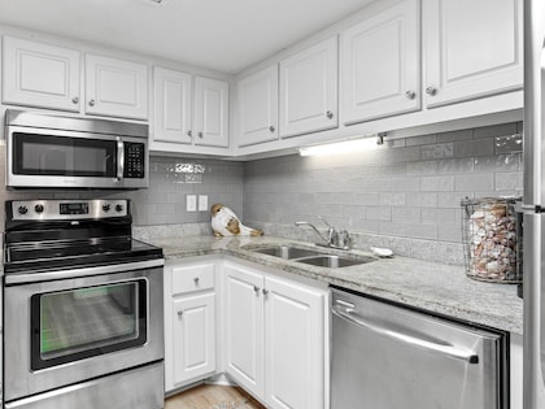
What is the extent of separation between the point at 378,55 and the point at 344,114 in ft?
1.02

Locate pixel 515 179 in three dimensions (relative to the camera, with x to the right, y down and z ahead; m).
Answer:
(1.00, -0.10, 1.69)

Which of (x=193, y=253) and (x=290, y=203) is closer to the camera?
(x=193, y=253)

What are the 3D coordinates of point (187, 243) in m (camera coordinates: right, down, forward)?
(-0.59, 0.26, 2.45)

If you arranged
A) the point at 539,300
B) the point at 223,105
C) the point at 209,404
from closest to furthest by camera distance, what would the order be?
the point at 539,300 → the point at 209,404 → the point at 223,105

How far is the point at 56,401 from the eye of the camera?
1662mm

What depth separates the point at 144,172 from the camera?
7.29 feet

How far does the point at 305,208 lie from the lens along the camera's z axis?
2628 millimetres

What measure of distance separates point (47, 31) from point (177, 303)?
1.71 meters

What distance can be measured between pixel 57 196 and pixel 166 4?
1365mm

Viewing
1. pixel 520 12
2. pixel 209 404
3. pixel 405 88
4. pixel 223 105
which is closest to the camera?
pixel 520 12

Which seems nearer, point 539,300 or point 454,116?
point 539,300

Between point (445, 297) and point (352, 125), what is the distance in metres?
0.97

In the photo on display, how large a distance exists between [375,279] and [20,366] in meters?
1.61

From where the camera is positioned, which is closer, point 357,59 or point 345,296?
point 345,296

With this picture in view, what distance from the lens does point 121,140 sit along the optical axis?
213cm

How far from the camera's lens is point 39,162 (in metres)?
1.87

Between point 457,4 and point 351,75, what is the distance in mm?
520

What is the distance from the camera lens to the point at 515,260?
144 cm

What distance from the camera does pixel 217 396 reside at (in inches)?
86.6

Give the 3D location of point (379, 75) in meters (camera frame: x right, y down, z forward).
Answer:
(0.48, -0.60, 1.79)

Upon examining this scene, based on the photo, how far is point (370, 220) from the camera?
2.25 meters

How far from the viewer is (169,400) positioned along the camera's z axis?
2126mm
